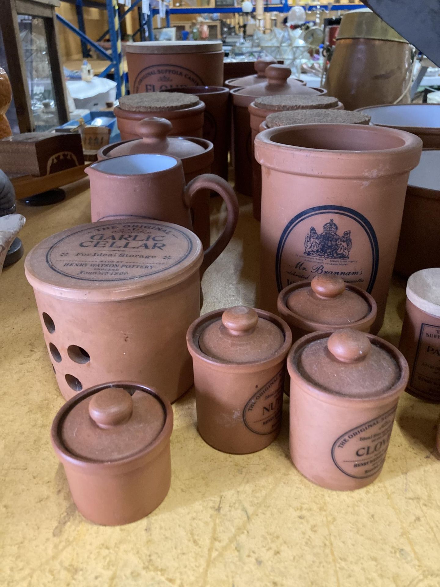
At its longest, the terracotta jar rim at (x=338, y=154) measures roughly 13.3 cm.
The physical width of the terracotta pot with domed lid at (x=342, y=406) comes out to 7.2 cm.
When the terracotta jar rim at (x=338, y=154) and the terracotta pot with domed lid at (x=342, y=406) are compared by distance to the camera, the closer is the terracotta pot with domed lid.
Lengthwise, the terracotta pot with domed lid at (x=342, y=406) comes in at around 10.9 cm.
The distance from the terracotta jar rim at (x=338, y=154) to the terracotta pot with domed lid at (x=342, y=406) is 20.7 cm.
